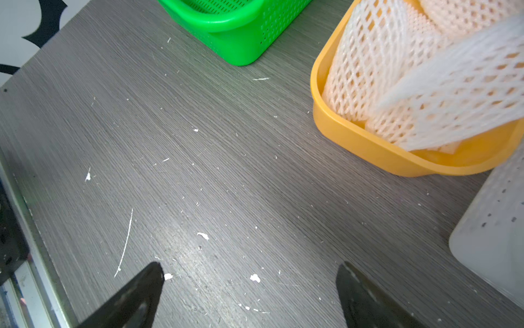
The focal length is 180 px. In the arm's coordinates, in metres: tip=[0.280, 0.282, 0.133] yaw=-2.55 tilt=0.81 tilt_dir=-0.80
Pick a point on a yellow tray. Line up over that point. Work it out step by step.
Yellow tray: pixel (372, 147)
Spot straight below the gripper: (273, 250)
Error right in the image ≈ 0.096 m
Error up in the image ≈ 0.086 m
Image right, in the arm's axes = (cos(yaw), sin(yaw)) = (cos(-2.55), sin(-2.55)) = (-0.830, -0.558)
Image up, in the arm's axes = (-sin(yaw), cos(yaw)) = (0.558, -0.830)
Move = error right × image right + error up × image up = 0.096 × (-0.830, -0.558) + 0.086 × (0.558, -0.830) = (-0.032, -0.125) m
New position = tip + move = (0.280, 0.282) + (-0.032, -0.125) = (0.248, 0.157) m
Distance to move = √((-0.032)² + (-0.125)²) = 0.129 m
Lined up before the move (within 0.02 m)? 0.129 ≥ 0.02, so no
